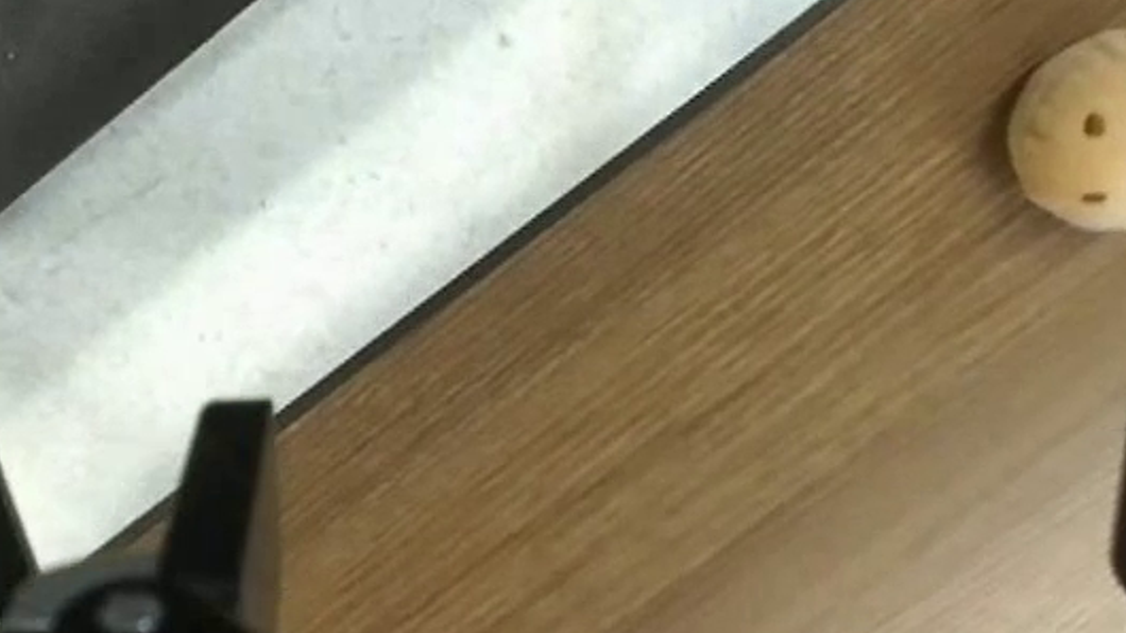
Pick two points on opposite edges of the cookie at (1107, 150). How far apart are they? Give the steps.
Physical size ≈ 5.1 cm
Opposite edges: (1107, 30), (1107, 232)
Apparent size = 232 − 30 = 202 px
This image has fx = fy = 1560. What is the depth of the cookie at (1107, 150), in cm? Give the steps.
Distance = focal length × physical size / apparent size = 1560 × 5.1 / 202 = 39.4 cm
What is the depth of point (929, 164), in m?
0.420
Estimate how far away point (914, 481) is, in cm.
44.4
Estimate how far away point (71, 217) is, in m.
1.168
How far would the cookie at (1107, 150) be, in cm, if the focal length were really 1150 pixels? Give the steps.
Distance = focal length × physical size / apparent size = 1150 × 5.1 / 202 = 29.0 cm
